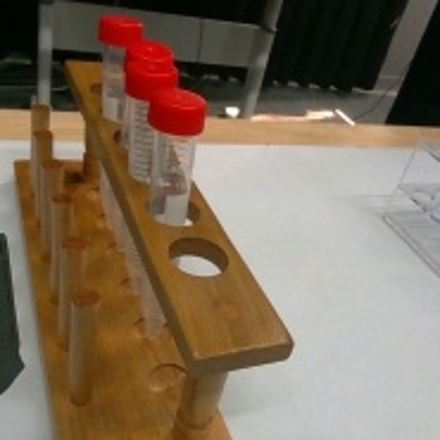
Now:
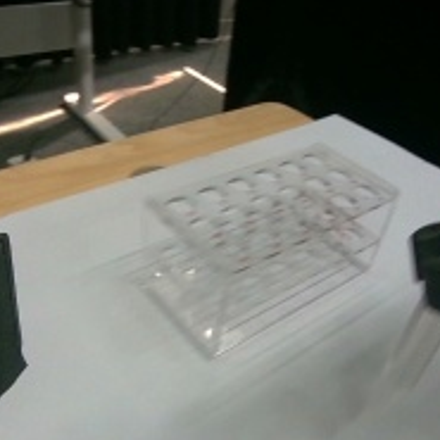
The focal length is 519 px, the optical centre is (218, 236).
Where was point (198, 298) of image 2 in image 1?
[428, 238]
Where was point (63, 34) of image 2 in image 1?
[243, 53]
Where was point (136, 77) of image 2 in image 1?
[290, 108]
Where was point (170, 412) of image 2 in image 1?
[414, 301]
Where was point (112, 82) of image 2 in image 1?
[268, 107]
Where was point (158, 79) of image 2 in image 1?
[310, 114]
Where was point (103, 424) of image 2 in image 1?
[363, 291]
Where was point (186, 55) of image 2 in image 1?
[339, 100]
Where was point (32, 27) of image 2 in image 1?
[219, 41]
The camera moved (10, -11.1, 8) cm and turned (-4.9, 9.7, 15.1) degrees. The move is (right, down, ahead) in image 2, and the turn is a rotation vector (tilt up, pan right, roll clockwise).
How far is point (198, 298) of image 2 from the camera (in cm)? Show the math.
In image 1: (428, 238)
Lens distortion: small
Without the rotation = (428, 238) rotated by (4.9, -9.7, -15.1) degrees = (321, 154)
Disparity in y = 154 − 298 = -144 px
Pixels from centre = 154 − 236 = -82 px
Depth = (focal length × move down − pixels from centre × move ahead) ÷ disparity = (519 × (-11.1) − (-82) × 8) ÷ (-144) = (-5760.9 − (-656)) ÷ (-144) = -5104.9 ÷ (-144) = 35.5 cm
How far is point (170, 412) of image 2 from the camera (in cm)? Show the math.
In image 1: (414, 301)
Lens distortion: small
Without the rotation = (414, 301) rotated by (4.9, -9.7, -15.1) degrees = (323, 215)
Disparity in y = 215 − 412 = -197 px
Pixels from centre = 215 − 236 = -21 px
Depth = (focal length × move down − pixels from centre × move ahead) ÷ disparity = (519 × (-11.1) − (-21) × 8) ÷ (-197) = (-5760.9 − (-168)) ÷ (-197) = -5592.9 ÷ (-197) = 28.4 cm
